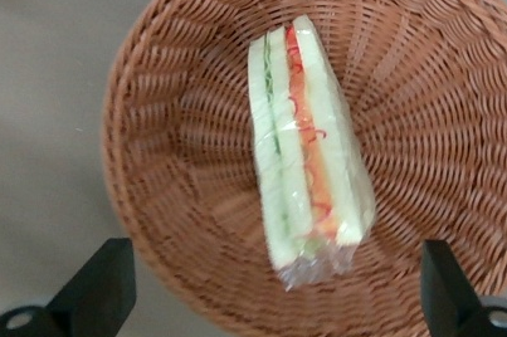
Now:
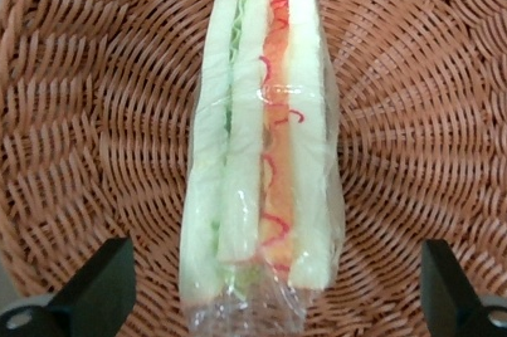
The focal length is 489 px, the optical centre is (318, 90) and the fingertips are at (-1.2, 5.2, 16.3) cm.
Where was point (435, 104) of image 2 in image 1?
[426, 92]
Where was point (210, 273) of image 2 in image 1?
[288, 246]
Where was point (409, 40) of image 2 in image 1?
[396, 50]
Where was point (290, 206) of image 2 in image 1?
[328, 195]
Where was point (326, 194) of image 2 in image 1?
[350, 182]
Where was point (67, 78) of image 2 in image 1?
[158, 133]
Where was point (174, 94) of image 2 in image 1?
[234, 127]
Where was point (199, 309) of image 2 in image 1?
[286, 269]
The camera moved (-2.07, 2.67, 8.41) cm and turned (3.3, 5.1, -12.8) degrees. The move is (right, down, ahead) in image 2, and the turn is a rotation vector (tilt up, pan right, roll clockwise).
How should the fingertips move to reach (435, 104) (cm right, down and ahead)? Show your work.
In image 1: (426, 92)
Lens distortion: small
Without the rotation = (426, 92) rotated by (-3.3, -5.1, 12.8) degrees = (376, 139)
Disparity in x = 376 - 435 = -59 px
Pixels from centre = 376 - 318 = 58 px
Depth = (focal length × move right - pixels from centre × move ahead) / disparity = (489 × (-2.07) - 58 × 8.41) / (-59) = (-1012.23 - 487.78) / (-59) = -1500.01 / (-59) = 25.4 cm
Right of the camera = (x - centre x) × depth / focal length = (435 - 318) × 25.4 / 489 = 6.1 cm
Down from the camera = (y - centre y) × depth / focal length = (104 - 90) × 25.4 / 489 = 0.7 cm
Offset = (right, down, depth) - fingertips = (6.1, 0.7, 25.4) - (-1.2, 5.2, 16.3) = (7.3, -4.5, 9.1) cm
Would closing now pinch that exact spot? no
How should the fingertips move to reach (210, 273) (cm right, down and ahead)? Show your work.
In image 1: (288, 246)
Lens distortion: small
Without the rotation = (288, 246) rotated by (-3.3, -5.1, 12.8) degrees = (205, 264)
Disparity in y = 264 - 273 = -9 px, too small to triangulate
Depth by eye ≈ 15.4 cm
Right of the camera = (x - centre x) × depth / focal length = (210 - 318) × 15.4 / 489 = -3.4 cm
Down from the camera = (y - centre y) × depth / focal length = (273 - 90) × 15.4 / 489 = 5.8 cm
Offset = (right, down, depth) - fingertips = (-3.4, 5.8, 15.4) - (-1.2, 5.2, 16.3) = (-2.2, 0.6, -0.9) cm
Would closing now pinch that exact spot? maybe
